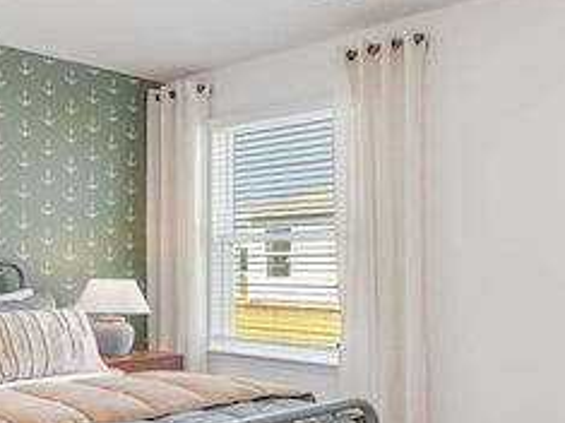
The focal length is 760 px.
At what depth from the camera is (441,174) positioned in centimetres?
408

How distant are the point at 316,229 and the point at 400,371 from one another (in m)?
0.93

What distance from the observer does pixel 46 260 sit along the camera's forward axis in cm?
435

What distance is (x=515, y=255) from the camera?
3862 mm

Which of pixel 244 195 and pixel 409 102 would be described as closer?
pixel 409 102

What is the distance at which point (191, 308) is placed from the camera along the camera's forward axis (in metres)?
4.77

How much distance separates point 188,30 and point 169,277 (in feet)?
5.16

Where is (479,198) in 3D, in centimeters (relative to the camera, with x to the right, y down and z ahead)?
(89, -5, 397)

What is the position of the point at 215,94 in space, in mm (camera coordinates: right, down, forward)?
(-446, -734, 4960)

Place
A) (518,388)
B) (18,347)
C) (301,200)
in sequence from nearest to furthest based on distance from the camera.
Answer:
(18,347), (518,388), (301,200)

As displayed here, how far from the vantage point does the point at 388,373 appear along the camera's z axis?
4.03 m

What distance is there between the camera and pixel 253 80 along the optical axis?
15.7 feet

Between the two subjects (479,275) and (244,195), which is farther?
(244,195)

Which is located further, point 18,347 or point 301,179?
point 301,179

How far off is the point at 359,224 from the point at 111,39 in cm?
167

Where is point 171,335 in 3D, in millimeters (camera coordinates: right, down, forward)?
(-707, 791, 4833)

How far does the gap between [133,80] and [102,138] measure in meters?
0.49

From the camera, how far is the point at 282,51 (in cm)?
466

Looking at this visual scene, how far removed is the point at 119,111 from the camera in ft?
16.1

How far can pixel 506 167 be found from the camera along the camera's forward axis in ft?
12.8

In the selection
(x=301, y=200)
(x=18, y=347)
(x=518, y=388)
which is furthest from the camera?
(x=301, y=200)

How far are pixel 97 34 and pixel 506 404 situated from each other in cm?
276

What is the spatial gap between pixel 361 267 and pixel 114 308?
134 centimetres
